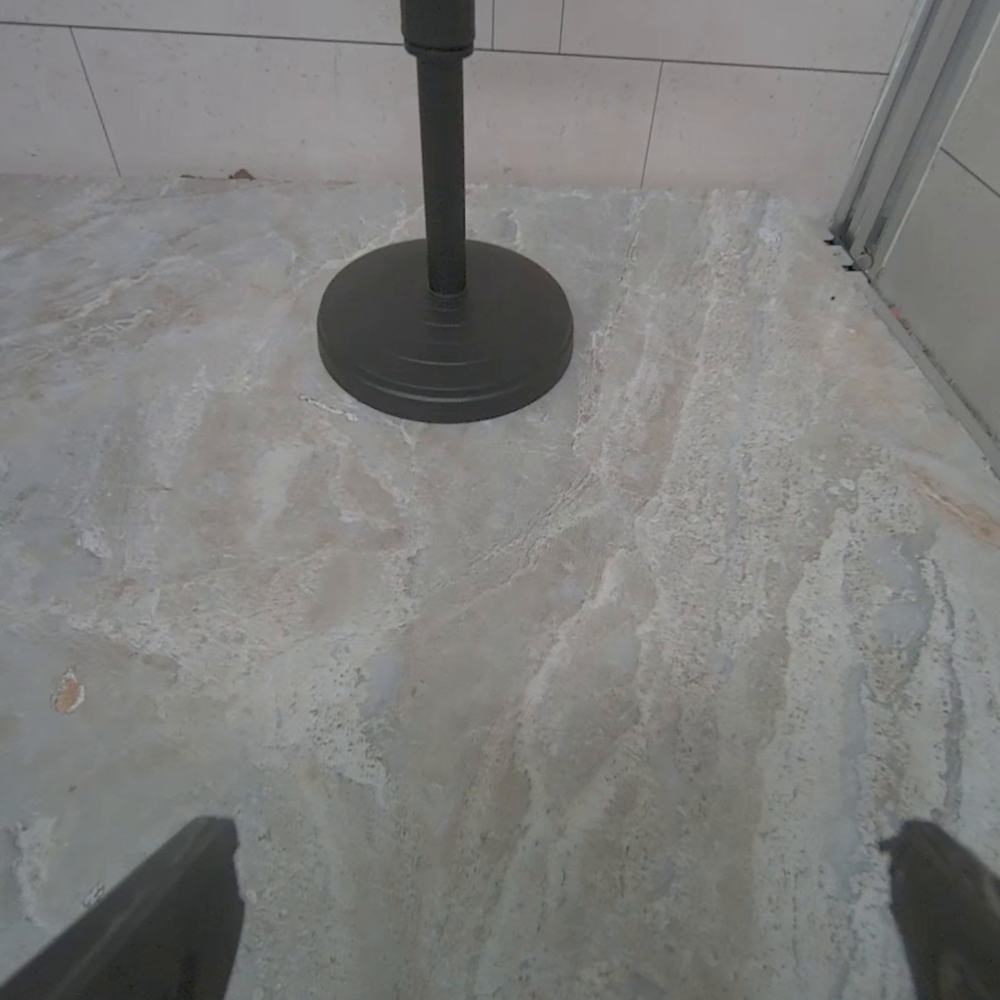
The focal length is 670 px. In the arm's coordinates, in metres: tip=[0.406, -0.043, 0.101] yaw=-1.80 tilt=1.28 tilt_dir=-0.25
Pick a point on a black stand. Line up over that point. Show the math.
Black stand: pixel (448, 330)
Where the gripper would land: (530, 995)
Offset right in the picture ≈ -0.045 m
Offset up in the picture ≈ 0.216 m
Picture right, in the arm's axes = (cos(yaw), sin(yaw)) = (cos(-1.80), sin(-1.80)) = (-0.227, -0.974)
Picture up, in the arm's axes = (-sin(yaw), cos(yaw)) = (0.974, -0.227)
Move = offset right · picture right + offset up · picture up = -0.045 · (-0.227, -0.974) + 0.216 · (0.974, -0.227) = (0.221, -0.005) m
New position = tip + move = (0.406, -0.043) + (0.221, -0.005) = (0.627, -0.048) m
Distance to move = √(0.221² + (-0.005)²) = 0.221 m
Lined up already (within 0.02 m)? 0.221 ≥ 0.02, so no
